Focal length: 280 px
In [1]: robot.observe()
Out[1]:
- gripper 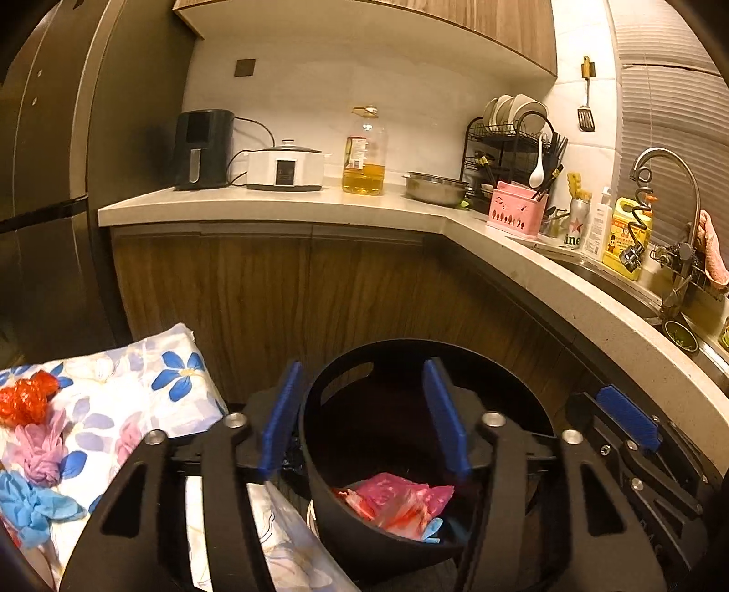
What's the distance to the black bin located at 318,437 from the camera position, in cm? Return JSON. {"result_cm": 26.1}
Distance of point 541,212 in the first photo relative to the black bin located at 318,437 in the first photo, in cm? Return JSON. {"result_cm": 75.3}
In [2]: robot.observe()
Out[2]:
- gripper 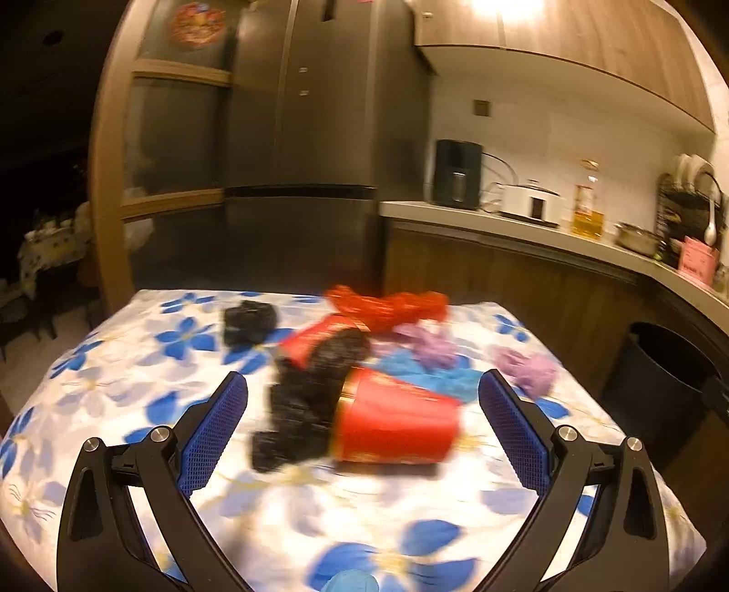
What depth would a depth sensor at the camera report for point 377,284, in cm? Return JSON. {"result_cm": 102.0}
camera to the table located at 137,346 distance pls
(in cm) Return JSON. {"result_cm": 28.3}
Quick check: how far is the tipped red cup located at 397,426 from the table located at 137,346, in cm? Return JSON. {"result_cm": 34.3}
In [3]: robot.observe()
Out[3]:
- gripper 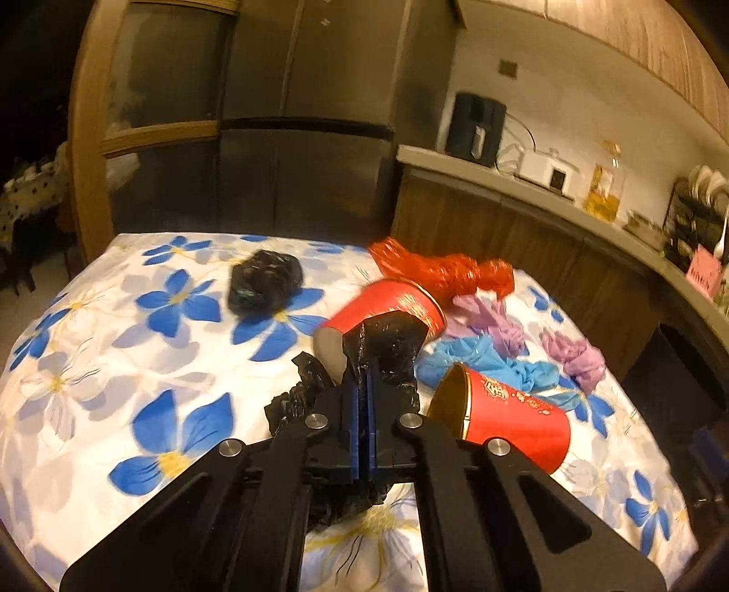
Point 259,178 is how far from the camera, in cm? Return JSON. {"result_cm": 88.9}
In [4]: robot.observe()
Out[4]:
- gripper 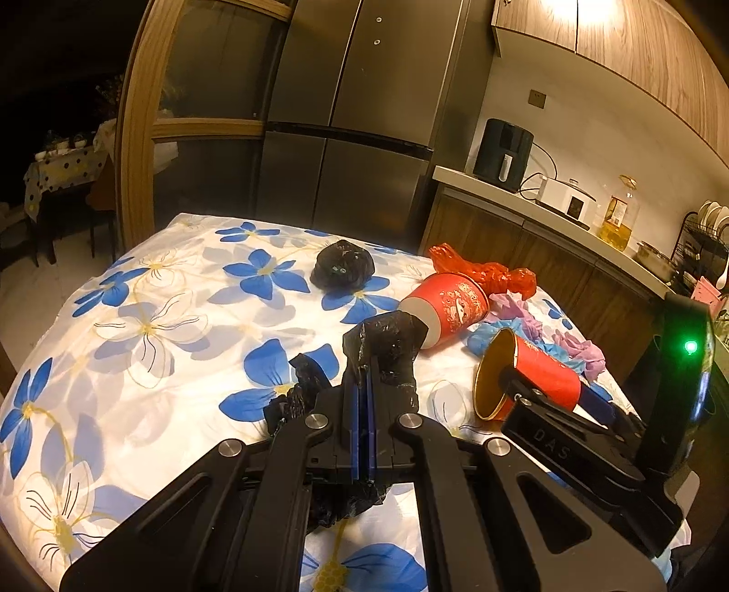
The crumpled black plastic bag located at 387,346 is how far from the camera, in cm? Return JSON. {"result_cm": 12.3}
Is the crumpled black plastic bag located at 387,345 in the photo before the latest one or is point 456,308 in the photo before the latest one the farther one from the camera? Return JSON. {"result": "point 456,308 in the photo before the latest one"}
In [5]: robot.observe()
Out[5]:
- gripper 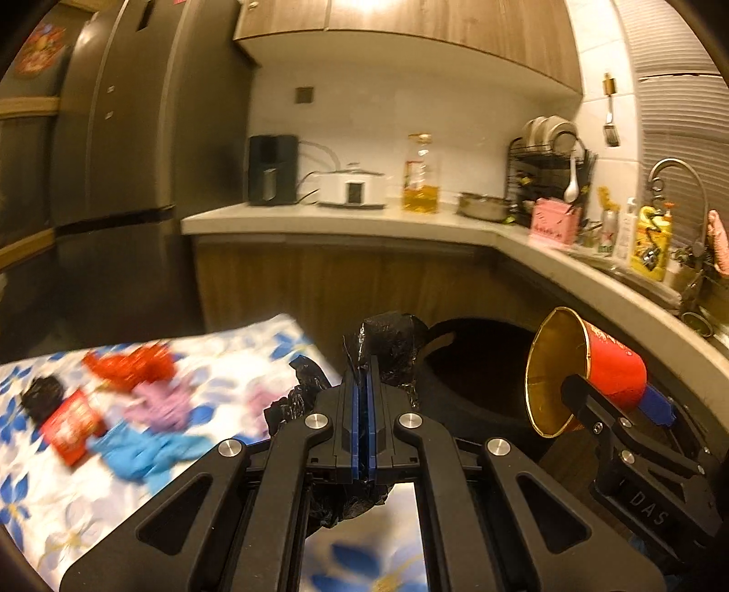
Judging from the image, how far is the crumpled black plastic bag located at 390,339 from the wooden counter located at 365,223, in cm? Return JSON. {"result_cm": 69.0}
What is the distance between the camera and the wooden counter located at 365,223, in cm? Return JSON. {"result_cm": 77.5}
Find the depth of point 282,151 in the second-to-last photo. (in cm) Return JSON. {"result_cm": 98.1}
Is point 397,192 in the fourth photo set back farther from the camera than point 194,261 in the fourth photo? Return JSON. {"result": true}
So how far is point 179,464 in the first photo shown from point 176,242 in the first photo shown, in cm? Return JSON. {"result_cm": 73.3}
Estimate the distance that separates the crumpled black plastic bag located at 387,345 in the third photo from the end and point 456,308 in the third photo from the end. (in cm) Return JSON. {"result_cm": 21.1}
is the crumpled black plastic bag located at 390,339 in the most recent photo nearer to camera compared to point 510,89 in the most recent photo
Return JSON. {"result": true}
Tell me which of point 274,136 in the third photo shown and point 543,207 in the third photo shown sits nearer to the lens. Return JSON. {"result": "point 543,207 in the third photo shown"}
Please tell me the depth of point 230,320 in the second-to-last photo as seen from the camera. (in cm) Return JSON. {"result_cm": 22.8}
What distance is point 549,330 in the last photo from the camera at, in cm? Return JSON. {"result_cm": 15.7}
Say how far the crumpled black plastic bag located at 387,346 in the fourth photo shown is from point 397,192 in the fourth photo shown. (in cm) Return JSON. {"result_cm": 80.0}
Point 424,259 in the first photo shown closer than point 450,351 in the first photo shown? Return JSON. {"result": false}
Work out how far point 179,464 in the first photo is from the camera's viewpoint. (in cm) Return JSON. {"result_cm": 6.0}
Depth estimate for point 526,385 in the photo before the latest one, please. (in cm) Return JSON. {"result_cm": 14.9}
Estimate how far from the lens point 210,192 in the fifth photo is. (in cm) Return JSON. {"result_cm": 89.8}
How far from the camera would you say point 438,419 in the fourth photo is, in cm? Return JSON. {"result_cm": 19.4}
